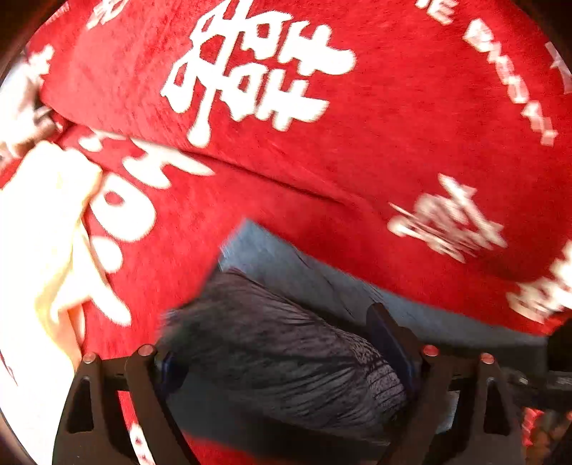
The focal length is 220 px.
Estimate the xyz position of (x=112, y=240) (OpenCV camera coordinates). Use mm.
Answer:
(-190, -3, 184)

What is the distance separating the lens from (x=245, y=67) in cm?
17.1

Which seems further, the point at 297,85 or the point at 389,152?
the point at 389,152

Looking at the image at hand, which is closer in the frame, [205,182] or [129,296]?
[129,296]

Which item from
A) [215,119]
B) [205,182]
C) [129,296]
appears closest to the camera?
[129,296]

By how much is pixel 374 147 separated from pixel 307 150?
0.254ft

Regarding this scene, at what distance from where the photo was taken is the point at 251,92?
19.1 centimetres

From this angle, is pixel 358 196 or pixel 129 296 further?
pixel 358 196

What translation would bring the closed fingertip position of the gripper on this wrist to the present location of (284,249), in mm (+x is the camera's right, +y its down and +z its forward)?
(-3, -30, 59)

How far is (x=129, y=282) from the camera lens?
0.170 m

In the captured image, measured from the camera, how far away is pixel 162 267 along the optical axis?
187 mm

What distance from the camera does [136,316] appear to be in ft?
0.517

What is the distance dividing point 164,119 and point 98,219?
0.144 metres

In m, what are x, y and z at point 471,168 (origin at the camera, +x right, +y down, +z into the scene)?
(0.220, -0.091, 0.185)

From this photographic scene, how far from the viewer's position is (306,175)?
0.253 m

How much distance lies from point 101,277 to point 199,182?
16.0cm

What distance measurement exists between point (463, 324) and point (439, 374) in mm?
230

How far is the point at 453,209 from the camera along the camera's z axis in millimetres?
227

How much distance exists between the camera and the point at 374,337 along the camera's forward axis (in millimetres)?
101

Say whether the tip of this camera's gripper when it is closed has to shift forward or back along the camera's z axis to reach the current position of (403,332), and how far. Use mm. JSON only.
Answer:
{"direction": "back", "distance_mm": 45}

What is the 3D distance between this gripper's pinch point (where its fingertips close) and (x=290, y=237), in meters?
0.114

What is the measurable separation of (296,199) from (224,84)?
0.526 ft

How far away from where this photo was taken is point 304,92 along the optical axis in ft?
0.617

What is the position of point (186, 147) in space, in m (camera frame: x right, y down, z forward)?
(-0.122, -0.116, 0.228)

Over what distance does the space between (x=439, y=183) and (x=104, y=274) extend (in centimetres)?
38.8

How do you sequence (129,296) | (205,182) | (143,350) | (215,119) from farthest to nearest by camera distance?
(205,182) > (215,119) > (129,296) > (143,350)

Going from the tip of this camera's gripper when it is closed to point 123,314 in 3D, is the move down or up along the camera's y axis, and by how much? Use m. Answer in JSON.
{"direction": "down", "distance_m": 0.030}
